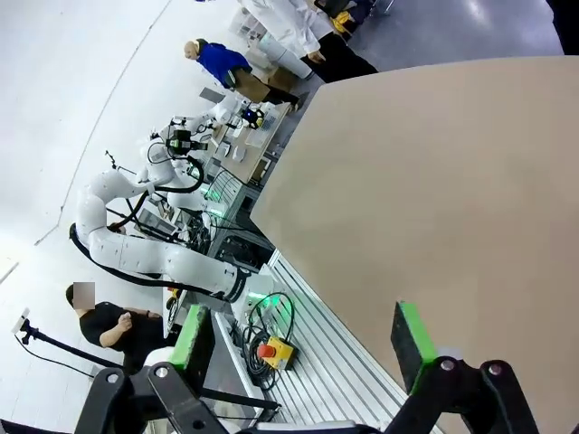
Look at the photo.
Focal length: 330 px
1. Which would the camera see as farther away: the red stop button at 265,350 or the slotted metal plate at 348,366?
the red stop button
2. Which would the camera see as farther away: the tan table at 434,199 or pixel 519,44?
pixel 519,44
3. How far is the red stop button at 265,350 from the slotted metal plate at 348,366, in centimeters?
26.3 centimeters
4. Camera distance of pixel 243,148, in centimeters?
216.0 centimeters
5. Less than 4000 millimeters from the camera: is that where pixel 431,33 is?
yes
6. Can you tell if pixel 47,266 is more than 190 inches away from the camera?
no
